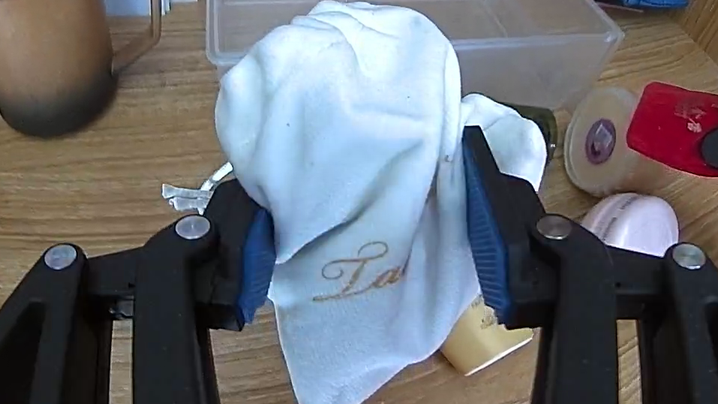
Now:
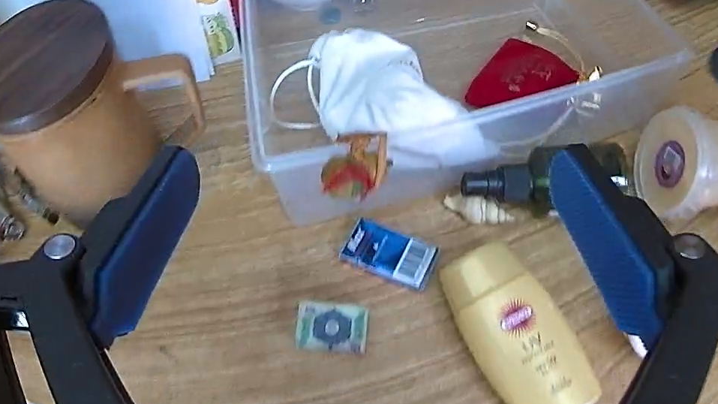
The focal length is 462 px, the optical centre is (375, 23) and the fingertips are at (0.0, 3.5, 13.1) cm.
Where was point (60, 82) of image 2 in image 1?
out of view
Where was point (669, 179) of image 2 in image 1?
[598, 156]
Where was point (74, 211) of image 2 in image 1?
[15, 102]
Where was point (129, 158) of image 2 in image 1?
[83, 49]
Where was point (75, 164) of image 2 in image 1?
[31, 42]
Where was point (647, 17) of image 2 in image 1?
[584, 2]
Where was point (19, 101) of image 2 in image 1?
out of view
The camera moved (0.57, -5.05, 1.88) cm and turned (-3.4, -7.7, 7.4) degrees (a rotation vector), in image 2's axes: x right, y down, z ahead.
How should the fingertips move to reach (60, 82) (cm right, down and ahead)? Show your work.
Match in image 1: out of view, so can't triangulate
Depth ≈ 16.6 cm
Right of the camera ≈ -13.8 cm
Down from the camera ≈ 2.6 cm
From the fingertips = (right, down, depth) - fingertips = (-13.8, 2.6, 16.6) - (0.0, 3.5, 13.1) = (-13.8, -0.9, 3.5) cm
Would the fingertips close on that exact spot? no
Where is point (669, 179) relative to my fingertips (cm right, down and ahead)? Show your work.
Match in image 1: (598, 156)
Lens distortion: too large to triangulate
Depth ≈ 22.0 cm
Right of the camera ≈ 17.3 cm
Down from the camera ≈ 9.2 cm
From the fingertips = (right, down, depth) - fingertips = (17.3, 9.2, 22.0) - (0.0, 3.5, 13.1) = (17.3, 5.7, 8.9) cm
Would the fingertips close on that exact spot? no
